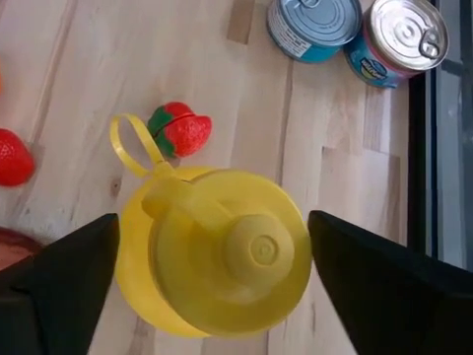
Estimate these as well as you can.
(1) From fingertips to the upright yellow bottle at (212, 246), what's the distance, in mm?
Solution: 28mm
